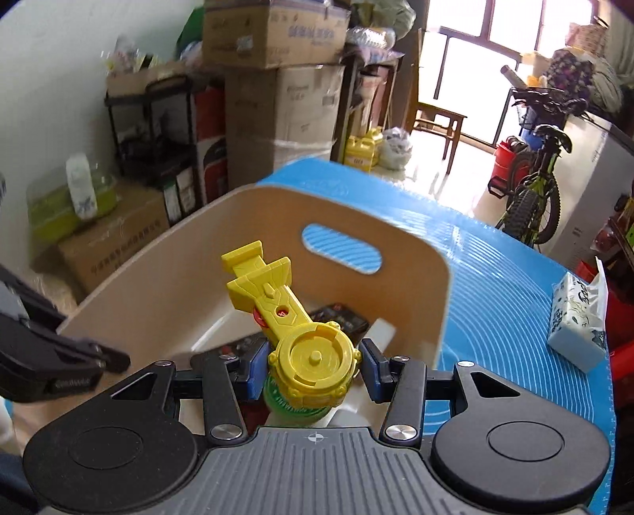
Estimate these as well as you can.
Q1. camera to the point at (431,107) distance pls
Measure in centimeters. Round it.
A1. 158 cm

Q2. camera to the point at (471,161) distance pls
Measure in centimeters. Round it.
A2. 215 cm

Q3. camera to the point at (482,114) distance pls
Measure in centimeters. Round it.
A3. 233 cm

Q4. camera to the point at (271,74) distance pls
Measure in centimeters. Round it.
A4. 74 cm

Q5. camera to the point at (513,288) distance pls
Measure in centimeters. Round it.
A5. 38 cm

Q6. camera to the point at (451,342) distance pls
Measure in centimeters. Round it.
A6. 31 cm

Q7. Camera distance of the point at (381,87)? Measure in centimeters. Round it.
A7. 150 cm

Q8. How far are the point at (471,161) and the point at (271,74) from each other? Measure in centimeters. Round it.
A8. 207 cm

